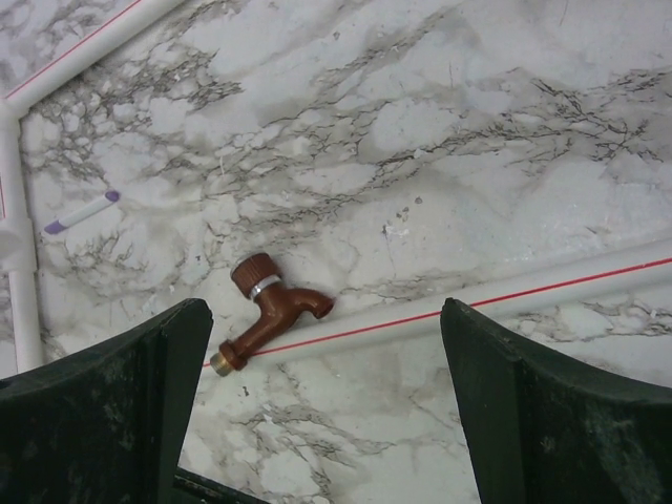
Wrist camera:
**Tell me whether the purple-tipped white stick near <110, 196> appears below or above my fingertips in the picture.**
Above

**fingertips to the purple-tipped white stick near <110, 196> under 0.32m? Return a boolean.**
False

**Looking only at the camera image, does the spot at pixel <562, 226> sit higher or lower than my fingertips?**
Higher

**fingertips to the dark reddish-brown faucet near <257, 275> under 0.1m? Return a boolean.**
False

